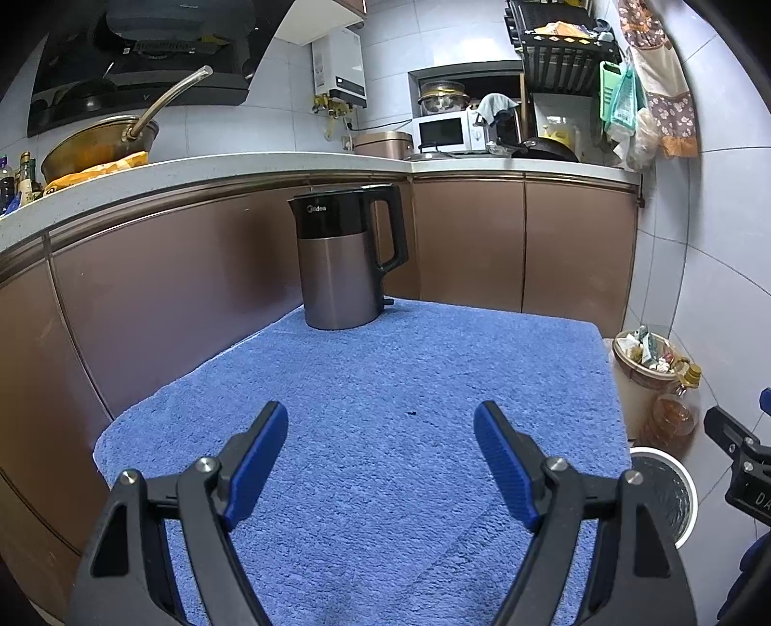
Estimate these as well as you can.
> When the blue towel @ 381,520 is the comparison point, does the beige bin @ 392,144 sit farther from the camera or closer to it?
Farther
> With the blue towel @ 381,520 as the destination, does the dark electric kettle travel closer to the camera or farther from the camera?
Closer
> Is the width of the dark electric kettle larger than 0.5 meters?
No
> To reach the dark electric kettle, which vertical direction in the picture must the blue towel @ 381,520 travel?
Up
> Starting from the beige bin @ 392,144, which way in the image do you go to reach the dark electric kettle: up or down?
Down
